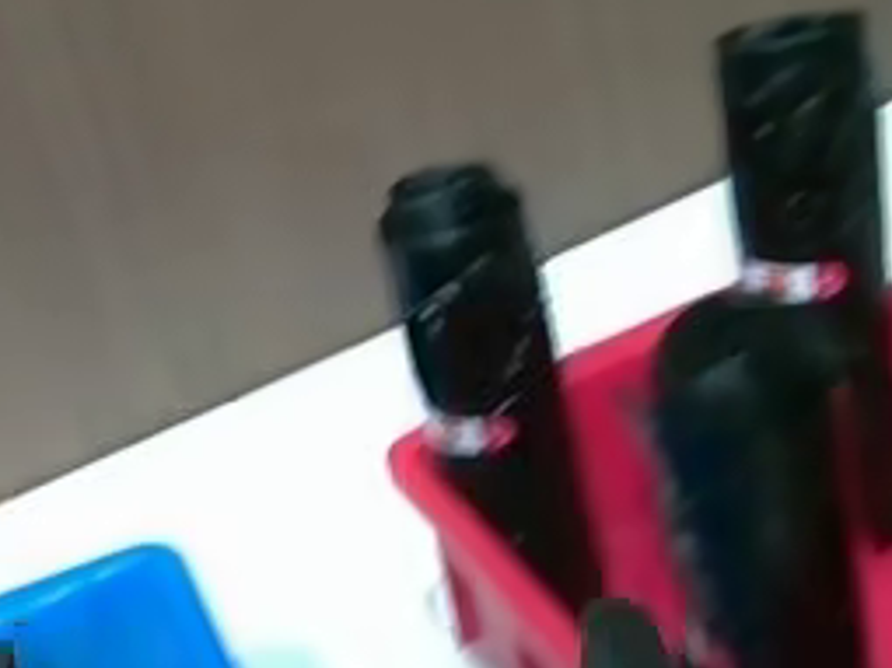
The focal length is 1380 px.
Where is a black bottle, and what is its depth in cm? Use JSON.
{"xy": [452, 232], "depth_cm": 37.0}
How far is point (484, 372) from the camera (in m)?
0.379
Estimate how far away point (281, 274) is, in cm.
61.1
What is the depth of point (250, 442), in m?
0.586
